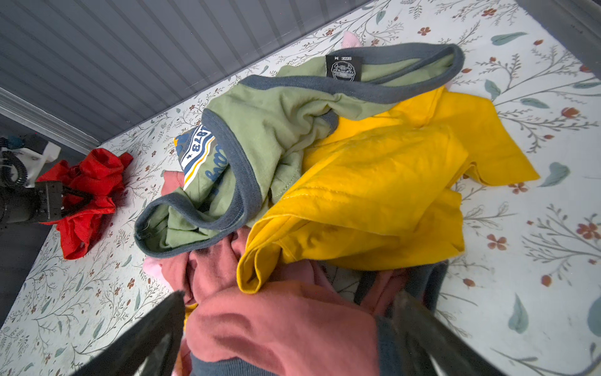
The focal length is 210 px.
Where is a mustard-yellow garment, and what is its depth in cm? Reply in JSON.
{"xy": [368, 213], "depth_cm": 14.7}
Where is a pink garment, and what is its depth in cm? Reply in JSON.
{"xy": [291, 328], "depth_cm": 12.8}
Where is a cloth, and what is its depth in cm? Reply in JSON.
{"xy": [95, 176], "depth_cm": 46.3}
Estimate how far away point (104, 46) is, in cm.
49.9
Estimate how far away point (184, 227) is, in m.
0.22
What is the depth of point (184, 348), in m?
0.22
